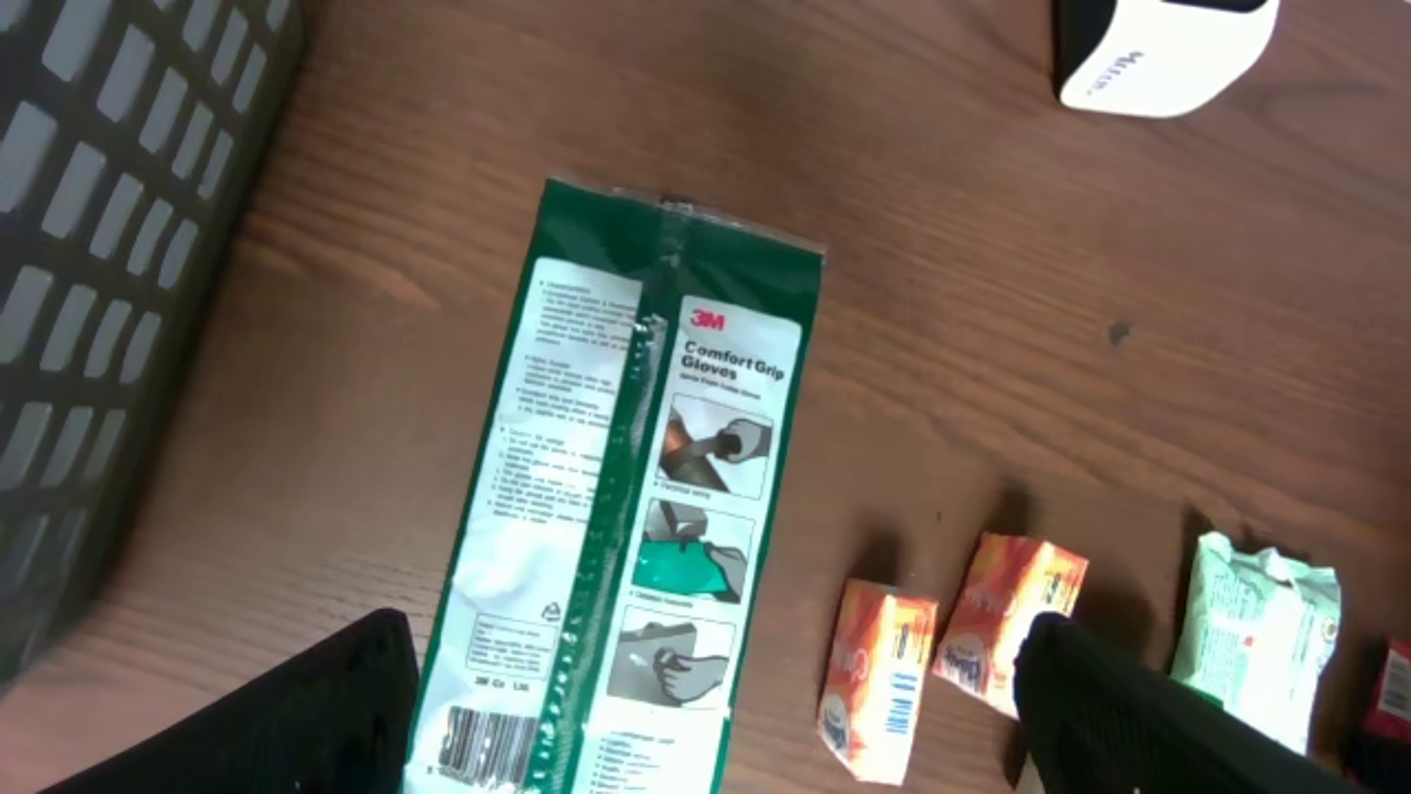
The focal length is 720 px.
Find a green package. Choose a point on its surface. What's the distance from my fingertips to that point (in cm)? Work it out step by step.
Where the fingertips would meet: at (703, 651), depth ≈ 9.5 cm
Green package: at (1266, 603), depth ≈ 35.5 cm
Ahead = object depth − fingertip depth = 35.5 − 9.5 = 26.0 cm
Right of the fingertips ≈ 27.9 cm
Down from the fingertips ≈ 6.9 cm
Straight-line distance = √(ahead² + right² + down²) = √(26.0² + 27.9² + 6.9²) = 38.8 cm
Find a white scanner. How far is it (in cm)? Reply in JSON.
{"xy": [1154, 54], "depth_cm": 35.4}
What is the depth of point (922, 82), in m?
0.381
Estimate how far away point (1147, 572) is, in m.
0.376
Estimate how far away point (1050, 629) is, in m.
0.088
